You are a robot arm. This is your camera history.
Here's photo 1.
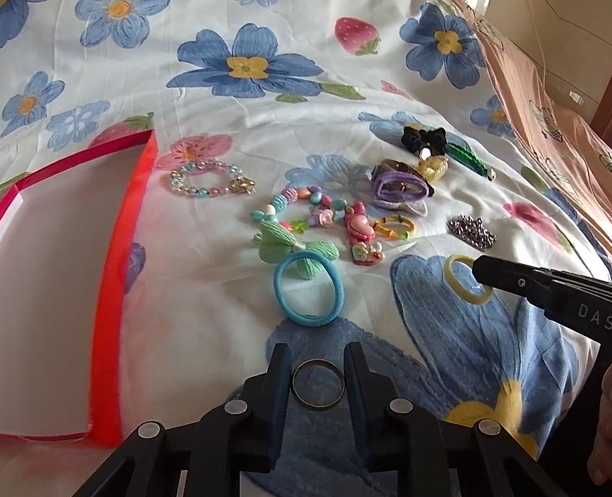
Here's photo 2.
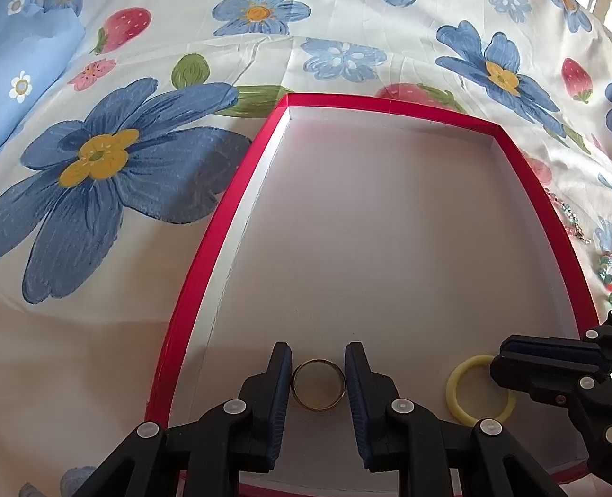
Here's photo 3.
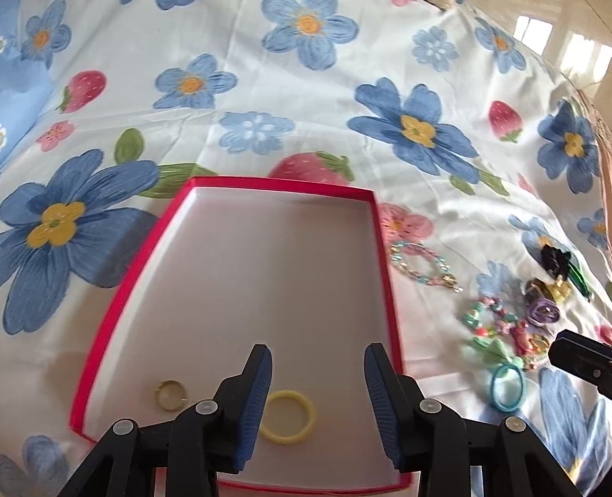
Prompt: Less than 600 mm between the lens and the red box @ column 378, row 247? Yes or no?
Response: yes

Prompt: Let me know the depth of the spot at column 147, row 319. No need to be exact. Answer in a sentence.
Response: The distance between the lens and the spot at column 147, row 319 is 207 mm.

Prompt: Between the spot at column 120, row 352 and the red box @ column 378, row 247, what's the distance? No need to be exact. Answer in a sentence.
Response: The Euclidean distance from the spot at column 120, row 352 to the red box @ column 378, row 247 measures 237 mm.

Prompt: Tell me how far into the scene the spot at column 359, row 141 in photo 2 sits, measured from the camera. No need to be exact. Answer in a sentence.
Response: The spot at column 359, row 141 in photo 2 lies at roughly 233 mm from the camera.

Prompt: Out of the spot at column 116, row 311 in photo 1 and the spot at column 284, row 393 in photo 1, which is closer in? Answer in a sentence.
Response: Between the spot at column 116, row 311 in photo 1 and the spot at column 284, row 393 in photo 1, the one that comes first in depth is the spot at column 284, row 393 in photo 1.

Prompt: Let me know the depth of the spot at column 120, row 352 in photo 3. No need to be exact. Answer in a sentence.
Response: Relative to the camera, the spot at column 120, row 352 in photo 3 sits at a depth of 181 mm.

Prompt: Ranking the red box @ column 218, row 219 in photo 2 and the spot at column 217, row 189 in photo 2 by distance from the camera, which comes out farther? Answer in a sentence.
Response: From the camera's viewpoint, the farther of the red box @ column 218, row 219 in photo 2 and the spot at column 217, row 189 in photo 2 is the spot at column 217, row 189 in photo 2.

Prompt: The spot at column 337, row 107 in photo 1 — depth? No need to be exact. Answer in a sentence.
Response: The spot at column 337, row 107 in photo 1 has a depth from the camera of 398 mm.

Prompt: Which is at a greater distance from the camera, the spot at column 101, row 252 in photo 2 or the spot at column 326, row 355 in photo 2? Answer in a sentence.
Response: Between the spot at column 326, row 355 in photo 2 and the spot at column 101, row 252 in photo 2, the one that lies farther from the camera is the spot at column 101, row 252 in photo 2.

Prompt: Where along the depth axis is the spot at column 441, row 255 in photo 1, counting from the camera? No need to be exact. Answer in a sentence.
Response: The spot at column 441, row 255 in photo 1 appears at a camera distance of 205 mm.

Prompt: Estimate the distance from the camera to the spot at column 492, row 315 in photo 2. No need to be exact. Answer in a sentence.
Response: The camera sees the spot at column 492, row 315 in photo 2 at a depth of 133 mm.

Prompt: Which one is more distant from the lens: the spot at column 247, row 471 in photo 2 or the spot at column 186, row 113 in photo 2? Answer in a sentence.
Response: Comparing how far the spot at column 247, row 471 in photo 2 and the spot at column 186, row 113 in photo 2 are from the camera, the farther is the spot at column 186, row 113 in photo 2.

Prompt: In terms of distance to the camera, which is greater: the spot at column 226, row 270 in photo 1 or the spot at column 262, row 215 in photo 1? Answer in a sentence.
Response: Ranking the spot at column 226, row 270 in photo 1 and the spot at column 262, row 215 in photo 1 by depth, the farther comes out as the spot at column 262, row 215 in photo 1.

